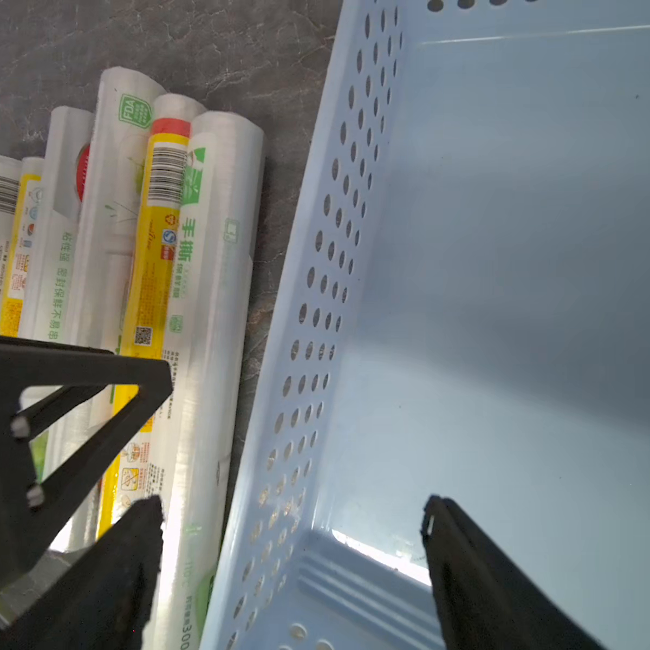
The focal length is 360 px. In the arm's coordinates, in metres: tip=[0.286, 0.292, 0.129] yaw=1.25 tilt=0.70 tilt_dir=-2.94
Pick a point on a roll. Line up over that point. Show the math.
Roll: pixel (209, 294)
Going straight down, the gripper lands at: (372, 444)
Offset right in the picture ≈ -0.086 m
Offset up in the picture ≈ 0.078 m
Picture right, in the arm's axes = (cos(yaw), sin(yaw)) = (cos(1.25), sin(1.25)) = (0.315, 0.949)
Picture up, in the arm's axes = (-sin(yaw), cos(yaw)) = (-0.949, 0.315)
Move = offset right · picture right + offset up · picture up = -0.086 · (0.315, 0.949) + 0.078 · (-0.949, 0.315) = (-0.101, -0.057) m
Goal = tip + move = (0.286, 0.292) + (-0.101, -0.057) = (0.185, 0.235) m
Distance to move = √((-0.101)² + (-0.057)²) = 0.116 m
Already lined up (within 0.02 m)? 0.116 ≥ 0.02, so no
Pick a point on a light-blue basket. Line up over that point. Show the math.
Light-blue basket: pixel (538, 332)
Going straight down, the gripper lands at: (372, 444)
Offset right in the picture ≈ 0.081 m
Offset up in the picture ≈ 0.055 m
Picture right, in the arm's axes = (cos(yaw), sin(yaw)) = (cos(1.25), sin(1.25)) = (0.315, 0.949)
Picture up, in the arm's axes = (-sin(yaw), cos(yaw)) = (-0.949, 0.315)
Move = offset right · picture right + offset up · picture up = 0.081 · (0.315, 0.949) + 0.055 · (-0.949, 0.315) = (-0.027, 0.094) m
Goal = tip + move = (0.286, 0.292) + (-0.027, 0.094) = (0.259, 0.386) m
Distance to move = √((-0.027)² + 0.094²) = 0.098 m
Already lined up (within 0.02 m)? 0.098 ≥ 0.02, so no
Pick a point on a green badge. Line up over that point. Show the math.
Green badge: pixel (133, 114)
Going straight down, the gripper lands at: (372, 444)
Offset right in the picture ≈ -0.150 m
Offset up in the picture ≈ 0.197 m
Picture right, in the arm's axes = (cos(yaw), sin(yaw)) = (cos(1.25), sin(1.25)) = (0.315, 0.949)
Picture up, in the arm's axes = (-sin(yaw), cos(yaw)) = (-0.949, 0.315)
Move = offset right · picture right + offset up · picture up = -0.150 · (0.315, 0.949) + 0.197 · (-0.949, 0.315) = (-0.234, -0.080) m
Goal = tip + move = (0.286, 0.292) + (-0.234, -0.080) = (0.052, 0.212) m
Distance to move = √((-0.234)² + (-0.080)²) = 0.247 m
Already lined up (within 0.02 m)? 0.247 ≥ 0.02, so no
